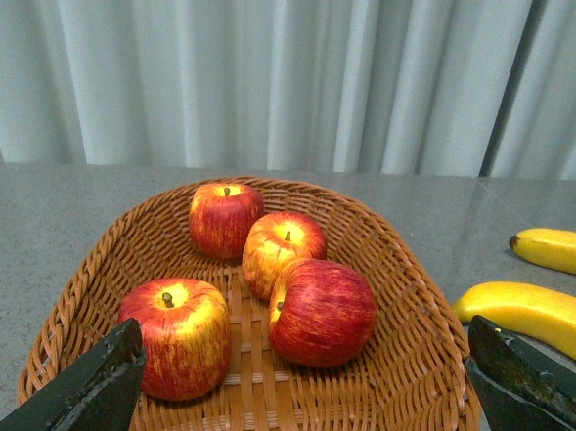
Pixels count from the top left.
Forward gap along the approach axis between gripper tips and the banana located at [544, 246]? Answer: 26.1 cm
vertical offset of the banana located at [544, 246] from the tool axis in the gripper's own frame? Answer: down 13.3 cm
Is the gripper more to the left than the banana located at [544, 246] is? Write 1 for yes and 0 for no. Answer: 1
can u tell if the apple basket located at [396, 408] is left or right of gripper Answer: right
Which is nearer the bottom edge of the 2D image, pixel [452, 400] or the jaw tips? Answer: pixel [452, 400]
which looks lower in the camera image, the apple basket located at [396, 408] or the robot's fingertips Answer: the apple basket located at [396, 408]
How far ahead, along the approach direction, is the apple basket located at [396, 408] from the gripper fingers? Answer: 6.8 cm
